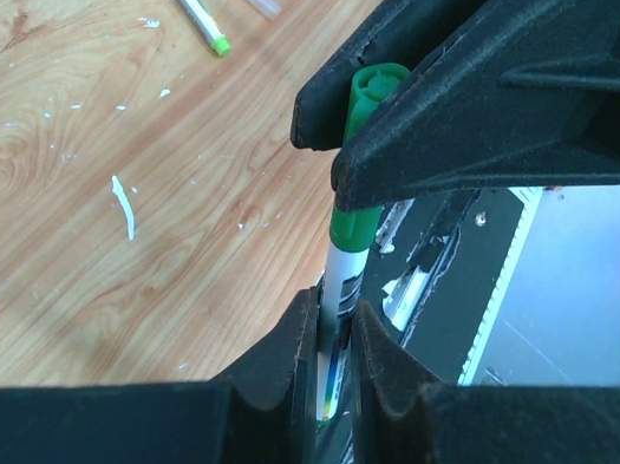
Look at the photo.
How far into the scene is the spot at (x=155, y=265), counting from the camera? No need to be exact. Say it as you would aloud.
Nine inches
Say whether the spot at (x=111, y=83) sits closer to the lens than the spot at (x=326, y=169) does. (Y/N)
Y
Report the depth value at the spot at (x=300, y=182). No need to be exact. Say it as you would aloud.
Twelve inches
